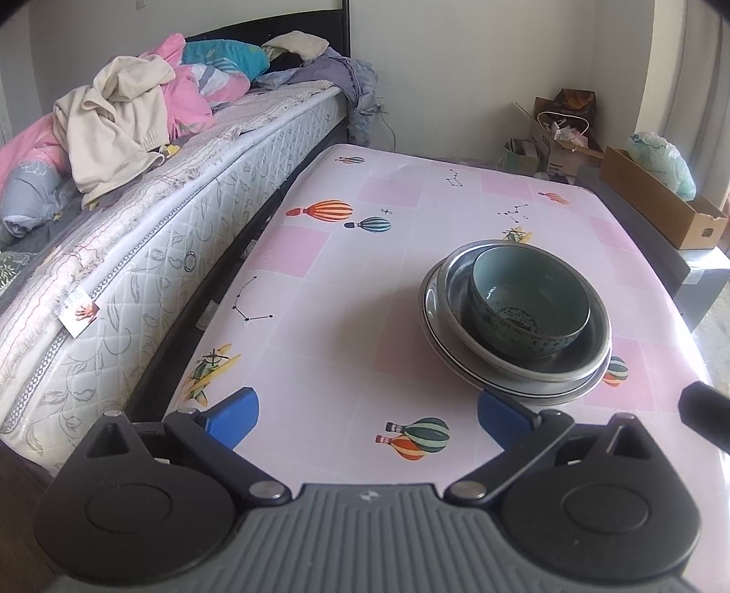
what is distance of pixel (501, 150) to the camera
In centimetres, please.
about 171.0 centimetres
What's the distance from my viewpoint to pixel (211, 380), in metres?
about 0.287 metres
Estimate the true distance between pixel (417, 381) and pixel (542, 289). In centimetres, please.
about 15.4 centimetres
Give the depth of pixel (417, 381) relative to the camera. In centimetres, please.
about 29.2 centimetres
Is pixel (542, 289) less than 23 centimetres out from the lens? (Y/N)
N
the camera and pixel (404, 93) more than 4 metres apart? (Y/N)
N
